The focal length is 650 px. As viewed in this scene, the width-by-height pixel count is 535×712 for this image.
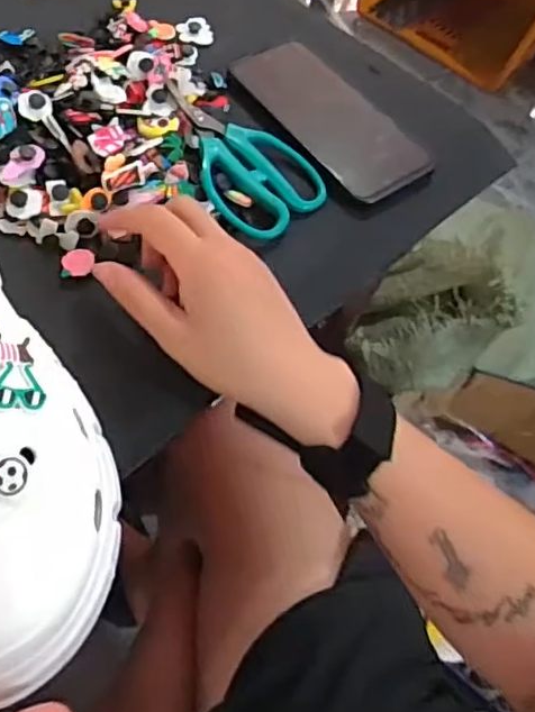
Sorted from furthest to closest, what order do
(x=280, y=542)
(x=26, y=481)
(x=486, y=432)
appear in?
(x=486, y=432)
(x=280, y=542)
(x=26, y=481)

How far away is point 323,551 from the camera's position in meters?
0.587

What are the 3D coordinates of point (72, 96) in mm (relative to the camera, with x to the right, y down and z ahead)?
(-135, -180, 409)

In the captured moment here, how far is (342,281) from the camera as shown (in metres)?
0.496

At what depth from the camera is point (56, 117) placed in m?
0.406

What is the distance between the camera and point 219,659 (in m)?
0.584

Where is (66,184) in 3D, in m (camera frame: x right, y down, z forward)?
(-0.133, -0.113, 0.403)

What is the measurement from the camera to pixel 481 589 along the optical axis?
383 millimetres

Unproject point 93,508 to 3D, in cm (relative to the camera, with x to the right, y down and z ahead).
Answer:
(-7.4, 6.0, 28.6)

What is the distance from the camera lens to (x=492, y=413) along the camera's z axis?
90.2 cm

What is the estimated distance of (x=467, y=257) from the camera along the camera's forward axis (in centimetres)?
76.8

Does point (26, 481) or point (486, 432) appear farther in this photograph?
point (486, 432)

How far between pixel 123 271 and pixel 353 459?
15.0cm

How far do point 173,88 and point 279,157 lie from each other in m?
0.093

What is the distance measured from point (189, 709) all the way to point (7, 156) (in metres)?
0.448

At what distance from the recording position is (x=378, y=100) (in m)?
0.521

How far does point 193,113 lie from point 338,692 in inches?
17.44

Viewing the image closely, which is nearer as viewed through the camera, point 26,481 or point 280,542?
point 26,481

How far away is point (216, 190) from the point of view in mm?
422

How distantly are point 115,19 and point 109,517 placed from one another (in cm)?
40.1

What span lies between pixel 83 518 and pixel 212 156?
0.255 m

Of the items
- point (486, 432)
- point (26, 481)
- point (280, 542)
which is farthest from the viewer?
point (486, 432)
